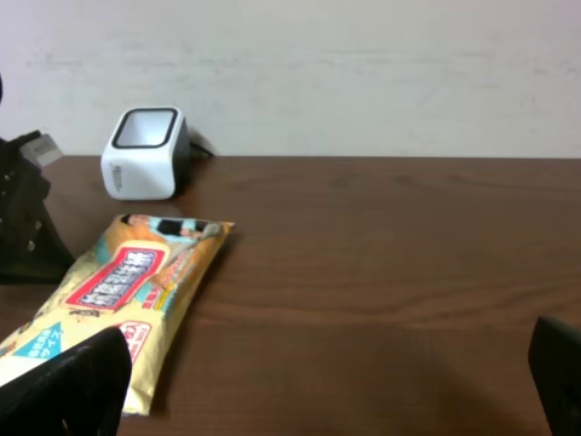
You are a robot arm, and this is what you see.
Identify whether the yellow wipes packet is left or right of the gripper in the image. Left.
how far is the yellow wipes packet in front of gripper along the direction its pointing About 177 mm.
